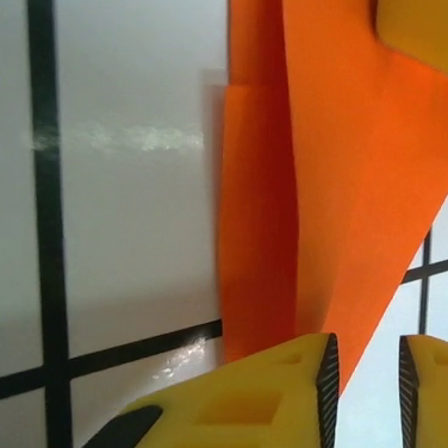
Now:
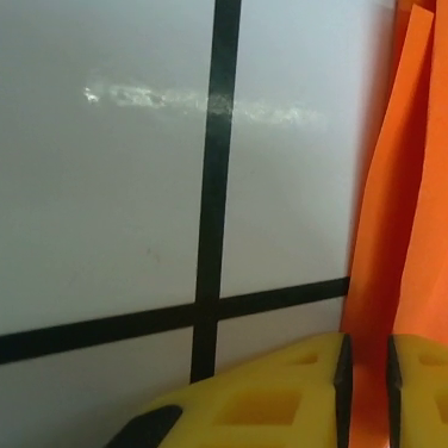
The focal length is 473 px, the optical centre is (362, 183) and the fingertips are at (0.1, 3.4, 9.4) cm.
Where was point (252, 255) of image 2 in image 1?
[101, 315]
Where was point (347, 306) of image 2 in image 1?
[225, 344]
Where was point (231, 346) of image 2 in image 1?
[88, 401]
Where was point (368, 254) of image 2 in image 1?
[242, 295]
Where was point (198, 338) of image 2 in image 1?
[51, 398]
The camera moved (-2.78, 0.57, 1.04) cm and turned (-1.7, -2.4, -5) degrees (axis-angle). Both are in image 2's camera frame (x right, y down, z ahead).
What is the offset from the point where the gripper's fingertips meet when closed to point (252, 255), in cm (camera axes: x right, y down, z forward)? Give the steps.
Match in image 1: (101, 315)
Lens distortion: small
Corrected for the turn = (101, 315) rotated by (1.7, 2.4, 5) degrees = (118, 276)
Shift in x = 118 - 252 = -134 px
Pixels from centre = 118 - 362 = -244 px
Depth = (focal length * move right - pixels from centre * move ahead) / shift = (473 * (-2.78) - (-244) * 1.04) / (-134) = (-1314.94 - (-253.76)) / (-134) = -1061.18 / (-134) = 7.9 cm
Right of the camera = (x - centre x) * depth / focal length = (252 - 362) * 7.9 / 473 = -1.8 cm
Down from the camera = (y - centre y) * depth / focal length = (255 - 183) * 7.9 / 473 = 1.2 cm
From the fingertips = (right, down, depth) - fingertips = (-1.8, 1.2, 7.9) - (0.1, 3.4, 9.4) = (-1.9, -2.2, -1.5) cm
Between the fingers? no
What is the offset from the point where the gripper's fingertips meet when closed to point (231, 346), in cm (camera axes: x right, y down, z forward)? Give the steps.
Match in image 1: (88, 401)
Lens distortion: small
Corrected for the turn = (88, 401) rotated by (1.7, 2.4, 5) degrees = (100, 357)
Shift in x = 100 - 231 = -131 px
Pixels from centre = 100 - 362 = -262 px
Depth = (focal length * move right - pixels from centre * move ahead) / shift = (473 * (-2.78) - (-262) * 1.04) / (-131) = (-1314.94 - (-272.48)) / (-131) = -1042.46 / (-131) = 8.0 cm
Right of the camera = (x - centre x) * depth / focal length = (231 - 362) * 8.0 / 473 = -2.2 cm
Down from the camera = (y - centre y) * depth / focal length = (346 - 183) * 8.0 / 473 = 2.8 cm
From the fingertips = (right, down, depth) - fingertips = (-2.2, 2.8, 8.0) - (0.1, 3.4, 9.4) = (-2.3, -0.6, -1.4) cm
Between the fingers? maybe
